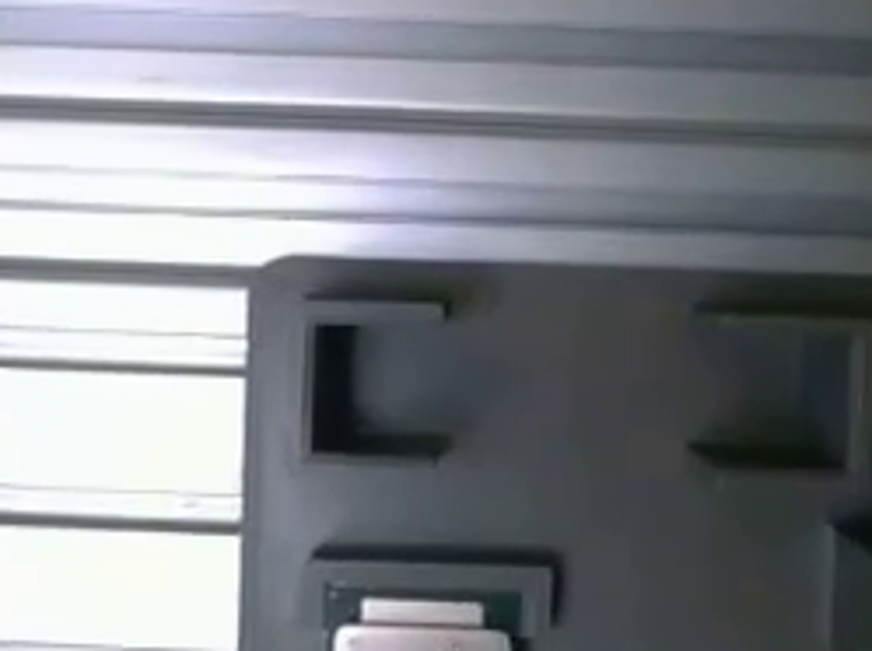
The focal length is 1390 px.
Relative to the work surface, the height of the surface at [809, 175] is 0 millimeters.
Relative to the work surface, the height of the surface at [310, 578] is 16 millimeters.
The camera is 342 millimeters above the work surface.
